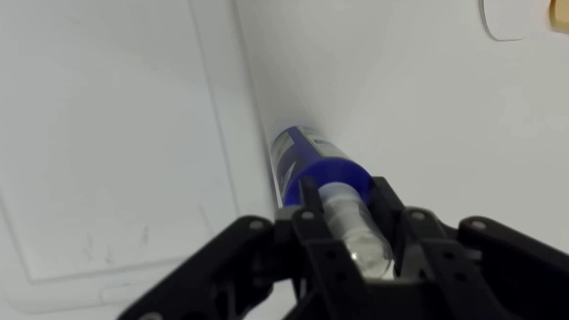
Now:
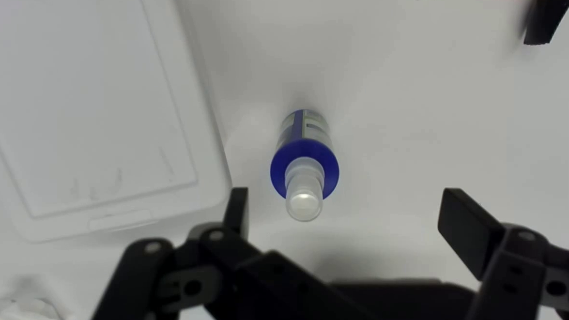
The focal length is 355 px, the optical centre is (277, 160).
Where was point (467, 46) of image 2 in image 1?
[551, 95]
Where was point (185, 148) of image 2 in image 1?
[232, 205]
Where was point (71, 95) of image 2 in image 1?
[96, 134]
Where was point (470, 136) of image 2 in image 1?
[551, 198]
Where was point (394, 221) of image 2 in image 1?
hidden
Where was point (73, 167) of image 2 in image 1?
[88, 222]
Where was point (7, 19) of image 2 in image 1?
[28, 40]
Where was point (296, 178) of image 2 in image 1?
moved
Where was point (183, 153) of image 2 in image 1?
[228, 212]
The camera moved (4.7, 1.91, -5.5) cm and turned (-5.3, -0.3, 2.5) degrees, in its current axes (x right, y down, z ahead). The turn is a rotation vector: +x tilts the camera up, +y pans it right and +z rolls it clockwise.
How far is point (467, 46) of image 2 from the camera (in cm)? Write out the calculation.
In image 1: (551, 95)
Lens distortion: small
With the camera's turn undone = (551, 95) rotated by (5.3, 0.3, -2.5) degrees = (557, 48)
Parallax in x = 557 - 467 = 90 px
Pixels from centre = 557 - 277 = 280 px
Depth = (focal length · move right - pixels from centre · move ahead) / parallax = (355 · 4.7 - 280 · (-5.5)) / 90 = (1668.5 - (-1540)) / 90 = 3208.5 / 90 = 35.6 cm
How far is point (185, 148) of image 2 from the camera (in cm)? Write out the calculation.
In image 1: (232, 205)
Lens distortion: small
With the camera's turn undone = (232, 205) rotated by (5.3, 0.3, -2.5) degrees = (235, 174)
Parallax in x = 235 - 185 = 50 px
Pixels from centre = 235 - 277 = -42 px
Depth = (focal length · move right - pixels from centre · move ahead) / parallax = (355 · 4.7 - (-42) · (-5.5)) / 50 = (1668.5 - 231) / 50 = 1437.5 / 50 = 28.8 cm
